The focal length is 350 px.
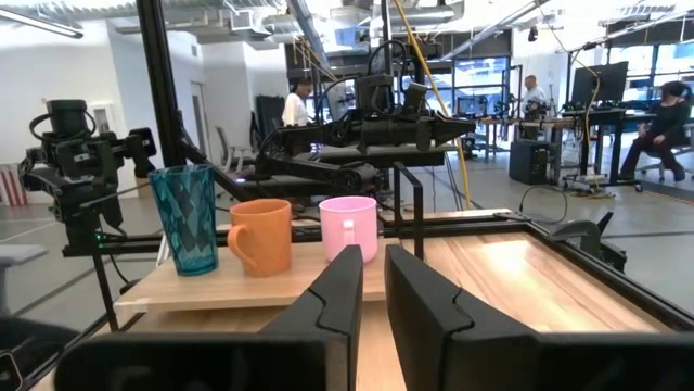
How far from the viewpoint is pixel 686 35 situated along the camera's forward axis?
15.591 ft

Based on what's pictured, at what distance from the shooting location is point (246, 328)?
447 mm

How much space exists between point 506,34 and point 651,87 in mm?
2104

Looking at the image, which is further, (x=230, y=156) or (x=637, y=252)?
(x=230, y=156)

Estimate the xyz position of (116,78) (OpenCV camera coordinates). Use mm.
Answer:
(-2959, -1551, 4539)

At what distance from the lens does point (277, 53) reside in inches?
215.59

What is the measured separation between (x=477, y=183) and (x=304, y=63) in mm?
3206

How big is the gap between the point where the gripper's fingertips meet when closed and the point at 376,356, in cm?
31.9

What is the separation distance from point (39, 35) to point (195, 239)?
17.950ft

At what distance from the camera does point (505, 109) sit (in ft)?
17.066

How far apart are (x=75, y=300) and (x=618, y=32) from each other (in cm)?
687.7

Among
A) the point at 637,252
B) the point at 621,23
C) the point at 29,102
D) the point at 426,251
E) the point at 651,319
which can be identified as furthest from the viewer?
the point at 621,23

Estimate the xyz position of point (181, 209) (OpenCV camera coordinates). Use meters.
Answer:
(-0.231, 0.016, 0.499)

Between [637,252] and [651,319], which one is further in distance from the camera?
[637,252]

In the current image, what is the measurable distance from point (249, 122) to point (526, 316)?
548.9cm

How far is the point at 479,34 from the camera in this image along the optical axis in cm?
522.3

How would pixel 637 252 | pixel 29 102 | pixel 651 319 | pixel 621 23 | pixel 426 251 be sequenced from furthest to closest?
pixel 621 23 → pixel 29 102 → pixel 637 252 → pixel 426 251 → pixel 651 319

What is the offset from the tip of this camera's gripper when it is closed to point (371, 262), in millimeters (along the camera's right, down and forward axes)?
(30, 77, 414)

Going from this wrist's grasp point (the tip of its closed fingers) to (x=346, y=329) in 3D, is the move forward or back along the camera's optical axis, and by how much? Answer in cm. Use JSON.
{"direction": "back", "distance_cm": 4.9}

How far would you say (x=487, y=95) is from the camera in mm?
5378

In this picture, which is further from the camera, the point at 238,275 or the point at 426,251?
the point at 426,251

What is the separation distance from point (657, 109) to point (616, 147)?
0.609m

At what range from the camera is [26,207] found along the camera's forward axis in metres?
4.479

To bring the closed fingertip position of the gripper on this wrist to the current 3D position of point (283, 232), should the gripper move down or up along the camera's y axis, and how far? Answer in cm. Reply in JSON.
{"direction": "down", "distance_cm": 3.1}

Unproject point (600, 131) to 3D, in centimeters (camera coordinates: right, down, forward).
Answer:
(276.5, -71.2, 375.7)

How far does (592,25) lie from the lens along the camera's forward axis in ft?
16.281

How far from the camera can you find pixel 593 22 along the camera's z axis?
4.943 meters
